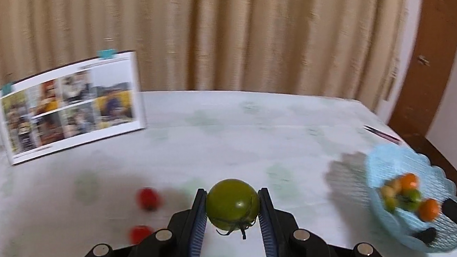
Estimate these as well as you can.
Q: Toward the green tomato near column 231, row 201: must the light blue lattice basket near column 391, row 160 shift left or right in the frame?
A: Left.
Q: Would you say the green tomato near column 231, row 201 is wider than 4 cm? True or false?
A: False.
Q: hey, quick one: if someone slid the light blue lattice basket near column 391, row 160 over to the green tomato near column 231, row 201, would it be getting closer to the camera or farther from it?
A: Closer.
